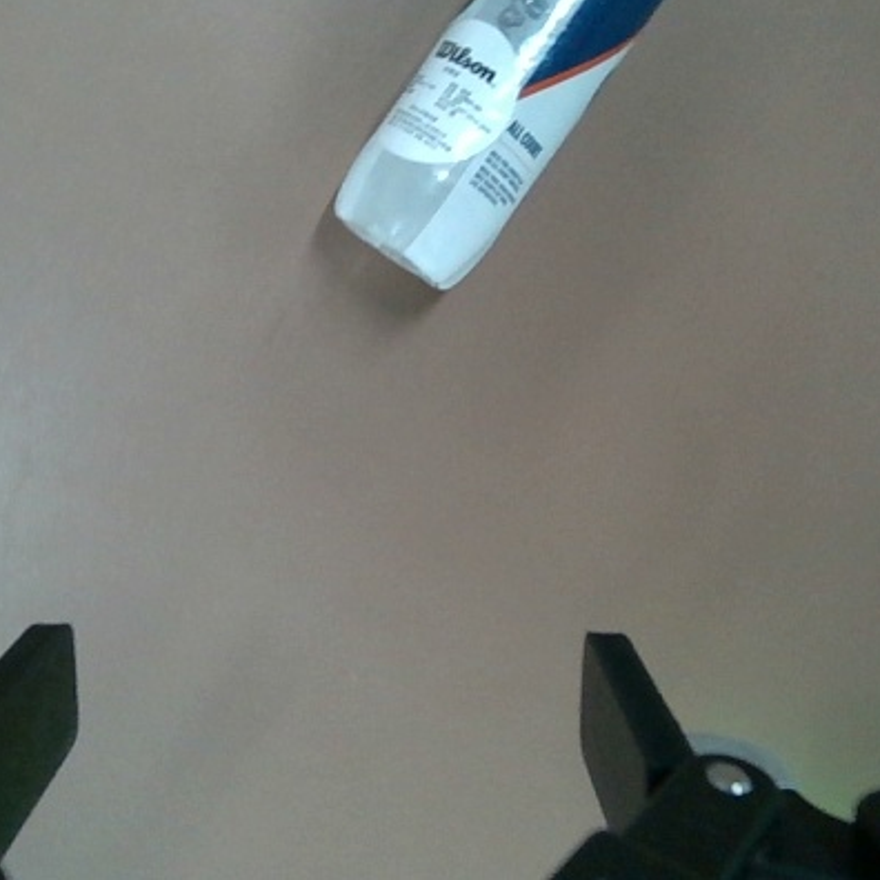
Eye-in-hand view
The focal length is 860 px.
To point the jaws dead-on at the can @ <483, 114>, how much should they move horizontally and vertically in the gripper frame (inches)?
The in-plane displacement from the gripper axis to the can @ <483, 114> amounts to 2.1 in right and 5.8 in up.
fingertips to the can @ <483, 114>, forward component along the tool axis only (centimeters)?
The can @ <483, 114> is 22.0 cm ahead.
